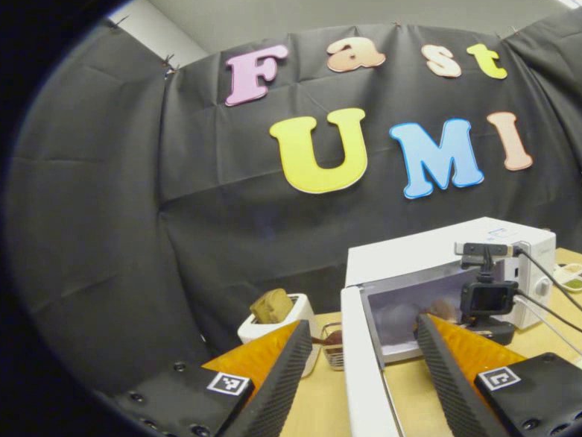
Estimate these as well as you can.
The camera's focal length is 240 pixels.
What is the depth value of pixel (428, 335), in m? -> 0.104 m
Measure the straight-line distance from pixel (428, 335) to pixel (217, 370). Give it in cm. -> 11.5 cm
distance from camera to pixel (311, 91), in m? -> 0.815 m
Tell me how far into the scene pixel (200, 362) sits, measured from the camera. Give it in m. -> 0.739 m
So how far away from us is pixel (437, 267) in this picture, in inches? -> 13.2 in
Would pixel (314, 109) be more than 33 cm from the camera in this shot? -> yes
